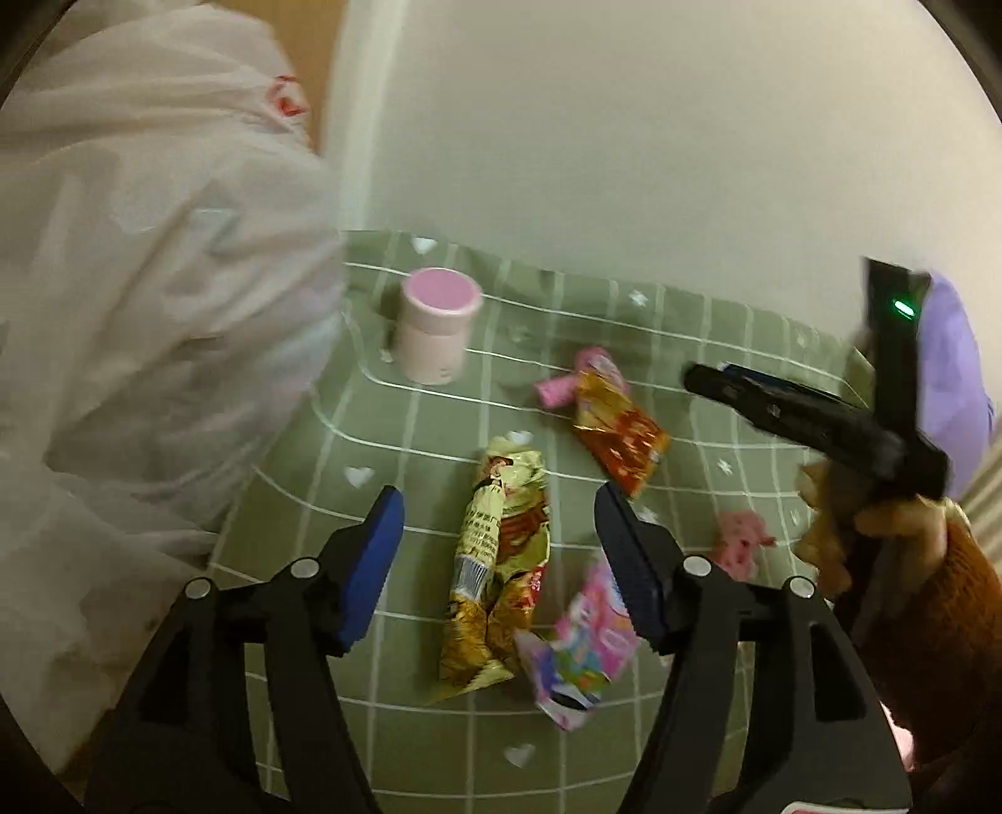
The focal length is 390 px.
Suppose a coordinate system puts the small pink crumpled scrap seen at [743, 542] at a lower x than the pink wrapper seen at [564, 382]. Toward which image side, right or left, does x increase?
left
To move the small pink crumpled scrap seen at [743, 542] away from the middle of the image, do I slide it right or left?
right
